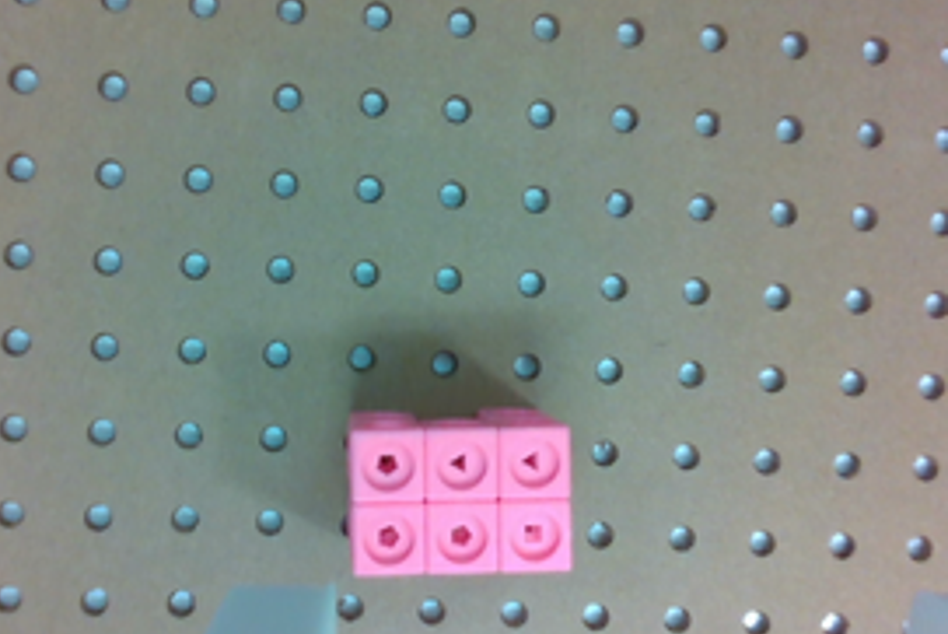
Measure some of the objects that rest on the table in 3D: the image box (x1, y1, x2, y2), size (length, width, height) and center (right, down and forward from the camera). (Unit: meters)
1. pink plastic block: [346, 413, 423, 504]; [0.022, 0.020, 0.041]; [-0.027, 0.038, 0.303] m

